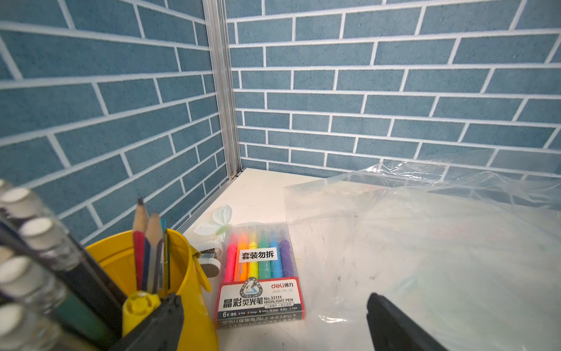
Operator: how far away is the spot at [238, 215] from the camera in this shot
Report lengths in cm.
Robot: about 35.6 centimeters
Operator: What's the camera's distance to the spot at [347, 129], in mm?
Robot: about 409 millimeters
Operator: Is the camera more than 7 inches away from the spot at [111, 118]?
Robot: yes
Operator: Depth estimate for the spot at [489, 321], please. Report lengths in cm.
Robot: about 20.2 centimeters
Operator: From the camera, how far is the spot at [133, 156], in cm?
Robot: about 30.2 centimeters
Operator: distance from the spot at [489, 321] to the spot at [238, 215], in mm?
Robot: about 337 millimeters
